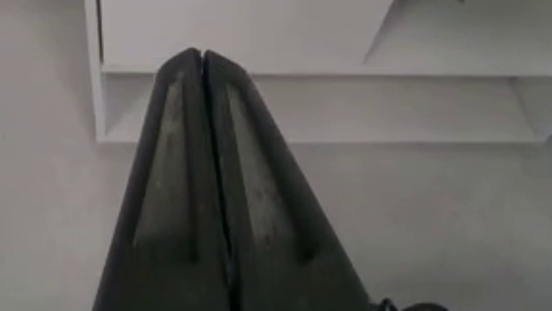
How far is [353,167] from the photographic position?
52.3cm

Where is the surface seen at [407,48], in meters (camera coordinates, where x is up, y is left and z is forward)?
(0.076, -0.090, 0.463)

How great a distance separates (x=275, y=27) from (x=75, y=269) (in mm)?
215

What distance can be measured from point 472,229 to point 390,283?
0.279ft

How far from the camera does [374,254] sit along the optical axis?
49.1 cm

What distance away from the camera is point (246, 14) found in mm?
383

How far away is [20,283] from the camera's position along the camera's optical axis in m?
0.414

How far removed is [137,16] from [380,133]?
243 mm

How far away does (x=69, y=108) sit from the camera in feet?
1.598

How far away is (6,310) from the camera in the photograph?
40.4 centimetres

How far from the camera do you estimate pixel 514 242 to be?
0.525 meters

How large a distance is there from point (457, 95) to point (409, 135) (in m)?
0.061

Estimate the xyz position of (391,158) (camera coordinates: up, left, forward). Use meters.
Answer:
(-0.001, -0.091, 0.537)

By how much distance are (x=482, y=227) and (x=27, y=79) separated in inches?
14.88

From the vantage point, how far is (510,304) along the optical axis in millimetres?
497

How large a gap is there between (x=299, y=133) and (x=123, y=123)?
0.142m

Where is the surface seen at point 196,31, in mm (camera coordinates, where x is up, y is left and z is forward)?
(78, 50, 390)

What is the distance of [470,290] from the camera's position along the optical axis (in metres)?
0.495
